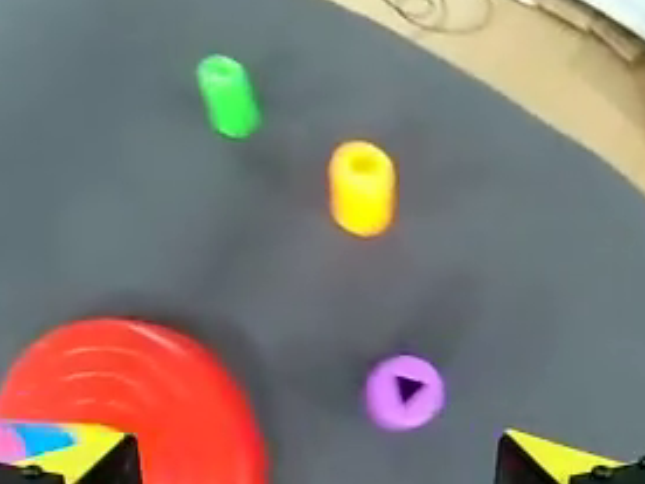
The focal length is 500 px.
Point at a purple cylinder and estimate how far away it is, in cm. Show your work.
Position in the image: (403, 391)
Opposite edges: (365, 393), (445, 393)
Size in the image = 445 − 365 = 80 px
True size ≈ 3.5 cm
Distance from the camera = focal length × true size ÷ size in the image = 500 × 3.5 ÷ 80 = 21.9 cm
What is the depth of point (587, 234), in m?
0.279
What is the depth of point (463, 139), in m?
0.307
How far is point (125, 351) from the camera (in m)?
0.248
